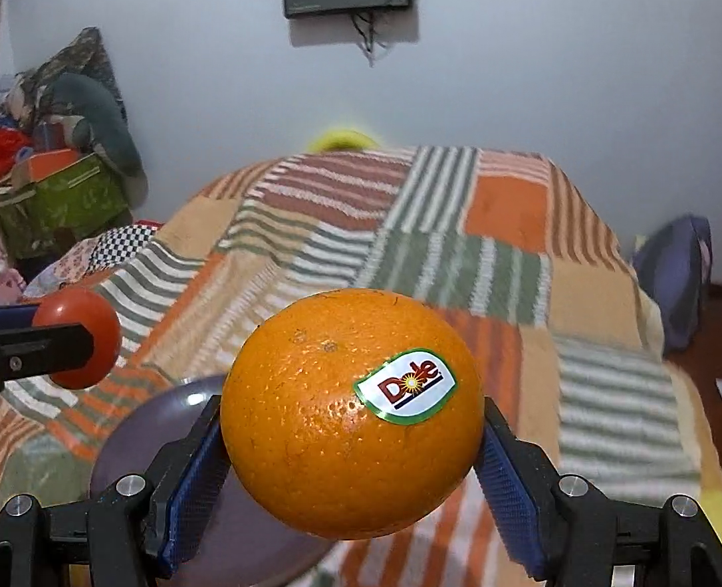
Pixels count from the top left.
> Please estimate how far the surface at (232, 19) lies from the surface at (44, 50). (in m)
1.024m
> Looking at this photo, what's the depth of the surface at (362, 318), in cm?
9.4cm
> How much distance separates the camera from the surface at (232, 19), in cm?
112.2cm
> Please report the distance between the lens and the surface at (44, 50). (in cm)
120.3cm
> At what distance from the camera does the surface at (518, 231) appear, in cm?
50.4cm
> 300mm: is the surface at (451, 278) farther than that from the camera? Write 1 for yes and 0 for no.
1
